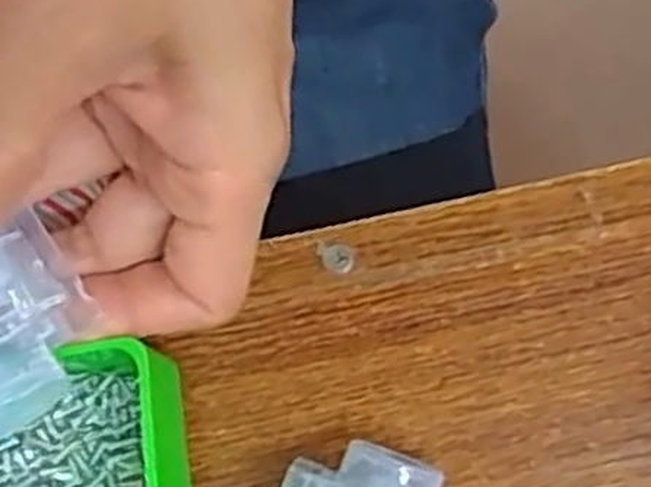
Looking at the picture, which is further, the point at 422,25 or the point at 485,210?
the point at 422,25

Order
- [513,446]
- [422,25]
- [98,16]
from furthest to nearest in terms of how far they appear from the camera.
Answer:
1. [422,25]
2. [513,446]
3. [98,16]

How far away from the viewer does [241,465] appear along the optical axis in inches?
10.02

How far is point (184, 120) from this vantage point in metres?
0.200

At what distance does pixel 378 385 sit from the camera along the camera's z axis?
0.833 feet

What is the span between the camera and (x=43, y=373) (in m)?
0.203

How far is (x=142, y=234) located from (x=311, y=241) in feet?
0.167

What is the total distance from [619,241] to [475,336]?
0.047 meters

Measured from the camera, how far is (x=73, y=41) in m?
0.185

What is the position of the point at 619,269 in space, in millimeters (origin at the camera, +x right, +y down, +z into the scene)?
(79, 7, 250)

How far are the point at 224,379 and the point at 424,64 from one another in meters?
0.159

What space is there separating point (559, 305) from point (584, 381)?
0.83 inches

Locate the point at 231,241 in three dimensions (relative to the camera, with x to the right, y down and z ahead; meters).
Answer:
(-0.020, 0.000, 0.217)

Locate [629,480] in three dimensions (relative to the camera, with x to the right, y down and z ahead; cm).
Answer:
(7.9, 6.1, 24.0)

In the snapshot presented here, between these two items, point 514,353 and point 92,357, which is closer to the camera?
point 92,357

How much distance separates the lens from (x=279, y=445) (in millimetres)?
253

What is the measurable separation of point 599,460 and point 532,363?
30mm

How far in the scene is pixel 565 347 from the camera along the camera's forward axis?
248 millimetres

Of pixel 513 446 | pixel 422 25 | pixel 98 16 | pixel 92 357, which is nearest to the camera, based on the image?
pixel 98 16

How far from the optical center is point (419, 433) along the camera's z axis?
0.249 meters

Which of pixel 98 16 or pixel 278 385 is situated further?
pixel 278 385

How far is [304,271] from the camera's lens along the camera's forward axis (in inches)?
10.31
